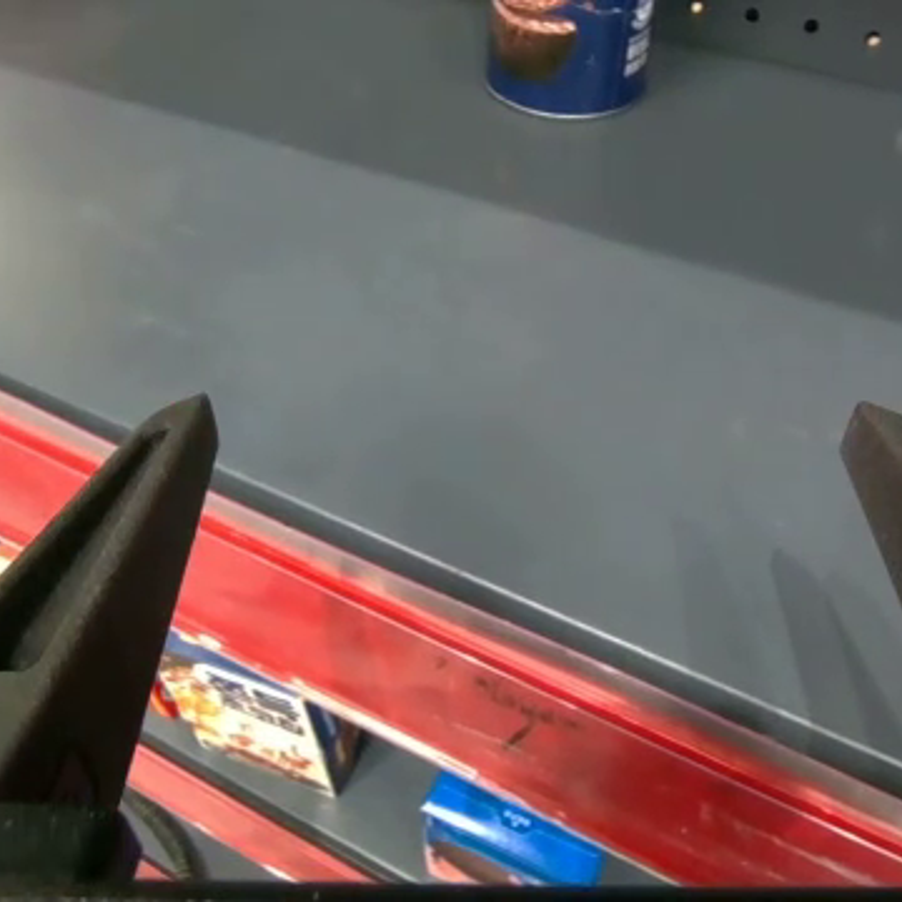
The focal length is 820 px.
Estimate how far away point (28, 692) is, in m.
0.073
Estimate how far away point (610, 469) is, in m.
0.217
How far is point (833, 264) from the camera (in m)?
0.265
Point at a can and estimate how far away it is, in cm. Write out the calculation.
Pixel: (567, 46)
Opposite edges: (489, 58), (647, 58)
Size in pixels = 647 − 489 = 158 px
Actual size ≈ 6.0 cm
Distance from the camera = focal length × actual size / size in pixels = 820 × 6.0 / 158 = 31.1 cm
